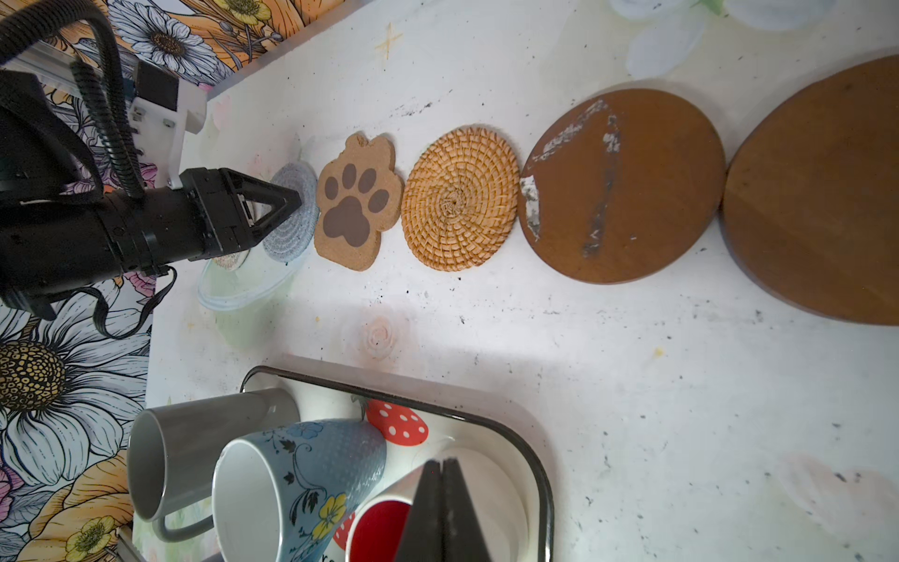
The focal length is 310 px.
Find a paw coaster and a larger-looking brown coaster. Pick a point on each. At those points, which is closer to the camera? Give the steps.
Paw coaster: at (360, 186), depth ≈ 30.5 cm
Larger-looking brown coaster: at (813, 180), depth ≈ 14.5 cm
Compare the depths: 14.5 < 30.5
Answer: larger-looking brown coaster
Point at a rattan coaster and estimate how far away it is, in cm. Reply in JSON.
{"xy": [460, 197], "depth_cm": 24.9}
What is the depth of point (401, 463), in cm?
26.3
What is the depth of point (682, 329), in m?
0.175
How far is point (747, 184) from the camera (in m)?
0.157
